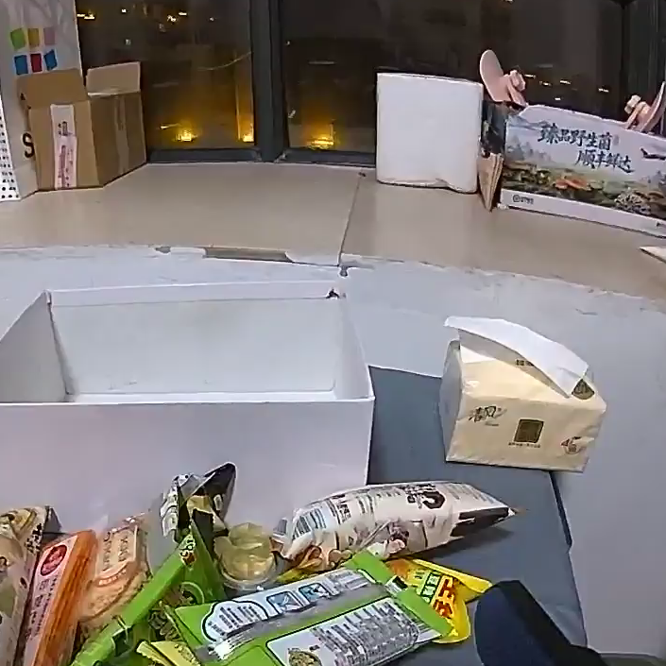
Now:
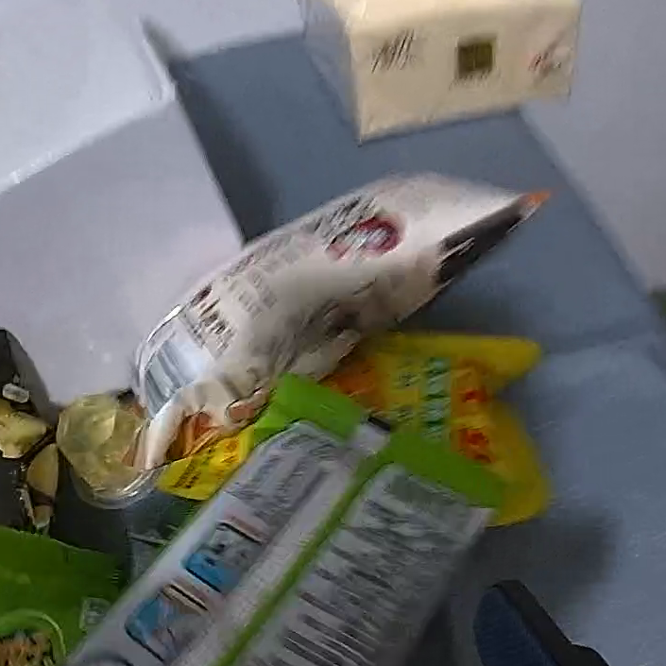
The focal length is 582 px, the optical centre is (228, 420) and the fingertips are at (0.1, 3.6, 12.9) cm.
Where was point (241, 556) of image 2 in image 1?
[323, 596]
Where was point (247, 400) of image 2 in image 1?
[341, 551]
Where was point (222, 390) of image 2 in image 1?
[333, 540]
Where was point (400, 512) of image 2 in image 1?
[397, 611]
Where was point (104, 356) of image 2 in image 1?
[268, 509]
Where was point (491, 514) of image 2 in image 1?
[438, 635]
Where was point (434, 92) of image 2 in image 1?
[498, 445]
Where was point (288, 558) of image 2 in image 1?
[342, 604]
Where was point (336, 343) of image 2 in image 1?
[393, 544]
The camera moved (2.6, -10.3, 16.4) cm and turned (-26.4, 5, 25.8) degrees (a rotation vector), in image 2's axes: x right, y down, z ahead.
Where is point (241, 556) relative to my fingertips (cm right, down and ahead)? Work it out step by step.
Same point in image 1: (323, 596)
Lens distortion: small
With the camera's turn undone = (323, 596) rotated by (26.4, -5, -25.8) degrees = (277, 284)
Shift in y = 284 − 556 = -272 px
Pixels from centre = 284 − 420 = -136 px
Depth = (focal length × move down − pixels from centre × move ahead) / shift = (582 × (-10.3) − (-136) × 16.4) / (-272) = (-5994.6 − (-2230.4)) / (-272) = -3764.2 / (-272) = 13.8 cm
Right of the camera = (x − centre x) × depth / focal length = (241 − 228) × 13.8 / 582 = 0.3 cm
Down from the camera = (y − centre y) × depth / focal length = (556 − 420) × 13.8 / 582 = 3.2 cm
Offset = (right, down, depth) − fingertips = (0.3, 3.2, 13.8) − (0.1, 3.6, 12.9) = (0.2, -0.4, 0.9) cm
Between the fingers? maybe
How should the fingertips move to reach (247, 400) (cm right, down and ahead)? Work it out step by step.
Same point in image 1: (341, 551)
Lens distortion: small
With the camera's turn undone = (341, 551) rotated by (26.4, -5, -25.8) degrees = (277, 235)
Shift in y = 235 − 400 = -165 px
Pixels from centre = 235 − 420 = -185 px
Depth = (focal length × move down − pixels from centre × move ahead) / shift = (582 × (-10.3) − (-185) × 16.4) / (-165) = (-5994.6 − (-3034)) / (-165) = -2960.6 / (-165) = 17.9 cm
Right of the camera = (x − centre x) × depth / focal length = (247 − 228) × 17.9 / 582 = 0.6 cm
Down from the camera = (y − centre y) × depth / focal length = (400 − 420) × 17.9 / 582 = -0.6 cm
Offset = (right, down, depth) − fingertips = (0.6, -0.6, 17.9) − (0.1, 3.6, 12.9) = (0.5, -4.2, 5.0) cm
Between the fingers? no
